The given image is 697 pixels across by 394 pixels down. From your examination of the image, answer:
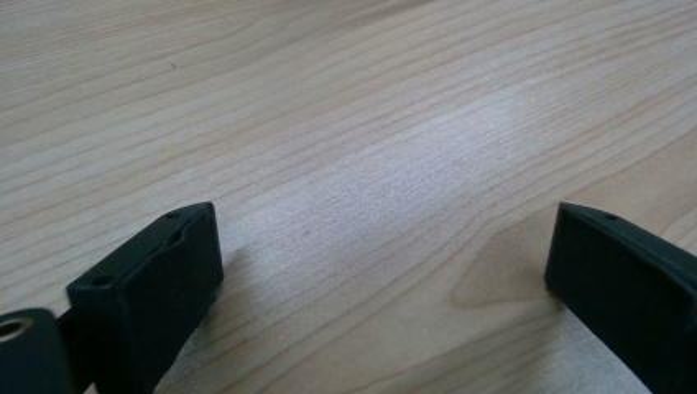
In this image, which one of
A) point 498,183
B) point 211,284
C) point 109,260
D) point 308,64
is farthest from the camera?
point 308,64

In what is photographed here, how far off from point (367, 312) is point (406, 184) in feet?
0.135

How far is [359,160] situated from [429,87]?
4.1cm

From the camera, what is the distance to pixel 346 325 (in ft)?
0.305

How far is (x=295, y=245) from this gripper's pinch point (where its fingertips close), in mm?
28

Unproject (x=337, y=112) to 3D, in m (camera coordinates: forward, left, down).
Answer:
(0.125, 0.004, -0.030)

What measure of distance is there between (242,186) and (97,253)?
0.045 m

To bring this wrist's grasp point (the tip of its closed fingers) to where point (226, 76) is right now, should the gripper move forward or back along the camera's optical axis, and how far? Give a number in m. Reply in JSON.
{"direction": "forward", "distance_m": 0.019}

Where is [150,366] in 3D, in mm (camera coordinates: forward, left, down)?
(63, 36, 30)

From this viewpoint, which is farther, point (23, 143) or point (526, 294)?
point (23, 143)

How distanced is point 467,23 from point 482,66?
2.4 cm

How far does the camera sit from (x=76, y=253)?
10.2cm

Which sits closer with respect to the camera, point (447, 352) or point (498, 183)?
point (447, 352)

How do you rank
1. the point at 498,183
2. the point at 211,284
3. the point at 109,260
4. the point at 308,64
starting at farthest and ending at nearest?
the point at 308,64
the point at 498,183
the point at 211,284
the point at 109,260

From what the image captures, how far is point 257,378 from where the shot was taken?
0.088 m

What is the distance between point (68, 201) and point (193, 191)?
0.125ft

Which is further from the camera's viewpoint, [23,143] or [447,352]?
[23,143]

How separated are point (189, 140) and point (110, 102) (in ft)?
0.117

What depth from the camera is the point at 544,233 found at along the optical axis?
105 mm

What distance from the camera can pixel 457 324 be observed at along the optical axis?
93 millimetres

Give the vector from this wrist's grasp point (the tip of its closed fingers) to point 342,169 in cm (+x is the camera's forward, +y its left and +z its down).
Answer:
(0.1, 1.1, -1.6)

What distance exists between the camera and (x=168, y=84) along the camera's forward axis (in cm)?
13.0

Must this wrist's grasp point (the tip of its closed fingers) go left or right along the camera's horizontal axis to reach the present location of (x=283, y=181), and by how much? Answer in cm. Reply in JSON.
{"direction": "left", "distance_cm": 3.0}

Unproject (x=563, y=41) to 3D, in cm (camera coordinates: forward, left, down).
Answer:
(14.2, -8.6, -6.2)

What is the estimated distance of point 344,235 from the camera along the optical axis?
0.104 m

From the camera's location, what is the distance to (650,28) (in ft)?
0.476

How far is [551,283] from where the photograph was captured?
0.096 meters
